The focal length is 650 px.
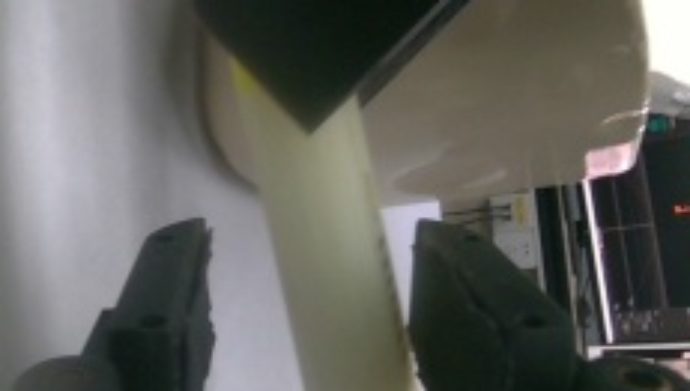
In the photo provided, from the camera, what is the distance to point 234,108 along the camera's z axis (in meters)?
0.171

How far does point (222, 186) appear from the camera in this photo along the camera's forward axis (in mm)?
190

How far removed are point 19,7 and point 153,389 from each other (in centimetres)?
9.0

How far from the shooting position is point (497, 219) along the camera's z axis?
1540 mm

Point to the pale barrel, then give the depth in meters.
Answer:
(339, 323), 0.076 meters

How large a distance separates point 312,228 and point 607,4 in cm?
9.2

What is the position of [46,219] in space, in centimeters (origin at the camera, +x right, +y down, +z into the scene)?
(-5.8, 0.5, 12.1)

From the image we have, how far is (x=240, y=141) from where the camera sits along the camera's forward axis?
0.175 meters

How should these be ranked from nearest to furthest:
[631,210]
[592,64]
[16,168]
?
[16,168] → [592,64] → [631,210]

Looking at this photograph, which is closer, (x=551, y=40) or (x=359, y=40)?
(x=359, y=40)

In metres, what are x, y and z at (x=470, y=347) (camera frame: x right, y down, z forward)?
(0.015, 0.018, 0.079)

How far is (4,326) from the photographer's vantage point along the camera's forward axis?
0.351 ft

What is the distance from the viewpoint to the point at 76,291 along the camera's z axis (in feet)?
0.411

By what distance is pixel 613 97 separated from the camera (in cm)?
15.1

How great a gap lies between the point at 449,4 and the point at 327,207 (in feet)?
0.093

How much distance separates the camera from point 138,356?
0.067 m

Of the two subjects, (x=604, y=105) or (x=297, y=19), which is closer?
(x=297, y=19)
